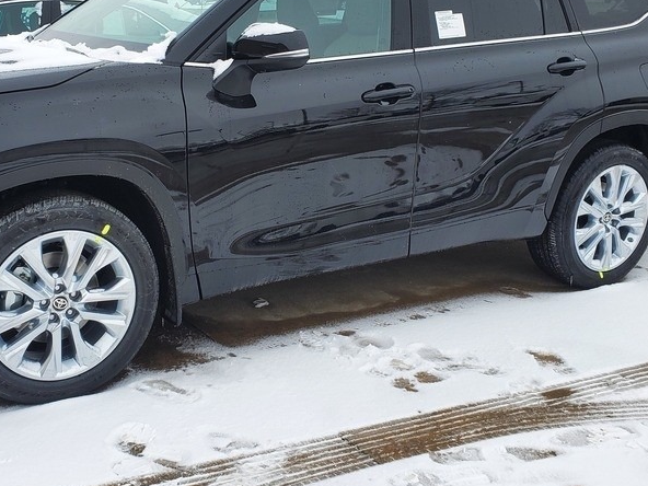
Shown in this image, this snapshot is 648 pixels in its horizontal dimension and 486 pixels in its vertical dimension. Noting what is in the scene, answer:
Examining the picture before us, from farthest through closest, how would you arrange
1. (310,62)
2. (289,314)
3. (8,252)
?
(289,314)
(310,62)
(8,252)

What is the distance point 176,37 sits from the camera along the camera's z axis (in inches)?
122

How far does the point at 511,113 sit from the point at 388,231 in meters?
0.85

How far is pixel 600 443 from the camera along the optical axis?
2.97 meters

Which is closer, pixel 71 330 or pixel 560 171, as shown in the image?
pixel 71 330

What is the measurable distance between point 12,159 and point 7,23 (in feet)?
13.0

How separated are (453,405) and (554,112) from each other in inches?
64.0

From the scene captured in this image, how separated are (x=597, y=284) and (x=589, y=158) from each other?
0.69 meters

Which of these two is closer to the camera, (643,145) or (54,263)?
(54,263)

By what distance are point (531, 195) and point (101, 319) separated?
7.30 feet

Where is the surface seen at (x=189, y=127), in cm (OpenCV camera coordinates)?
(-51, -44, 299)

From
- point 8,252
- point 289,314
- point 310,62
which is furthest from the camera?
point 289,314

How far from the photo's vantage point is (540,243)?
436 cm

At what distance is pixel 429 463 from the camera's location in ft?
9.10

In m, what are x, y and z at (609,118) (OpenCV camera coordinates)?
(1.42, -0.63, 4.18)

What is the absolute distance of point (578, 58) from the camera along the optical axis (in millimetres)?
4066

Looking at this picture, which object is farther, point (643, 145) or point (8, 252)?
point (643, 145)

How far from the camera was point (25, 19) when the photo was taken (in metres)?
6.18

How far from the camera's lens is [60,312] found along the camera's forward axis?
2.84m

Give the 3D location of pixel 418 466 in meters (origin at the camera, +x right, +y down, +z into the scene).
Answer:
(0.31, 0.73, 2.75)

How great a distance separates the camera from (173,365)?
3.36 metres

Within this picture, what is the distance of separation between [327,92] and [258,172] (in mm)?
457

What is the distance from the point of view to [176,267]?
3.10 metres
